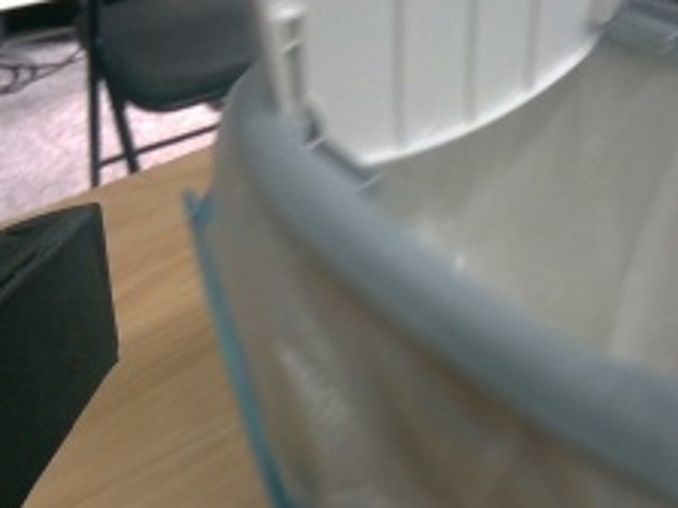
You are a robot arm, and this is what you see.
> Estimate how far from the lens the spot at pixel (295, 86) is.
16.9cm.
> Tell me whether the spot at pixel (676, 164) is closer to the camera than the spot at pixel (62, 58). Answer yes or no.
Yes.
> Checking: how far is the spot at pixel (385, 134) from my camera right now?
It's roughly 20.4cm from the lens.
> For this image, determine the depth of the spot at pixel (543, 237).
Depth: 31.8cm.
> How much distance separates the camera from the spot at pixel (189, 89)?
I'd say 107.1cm.
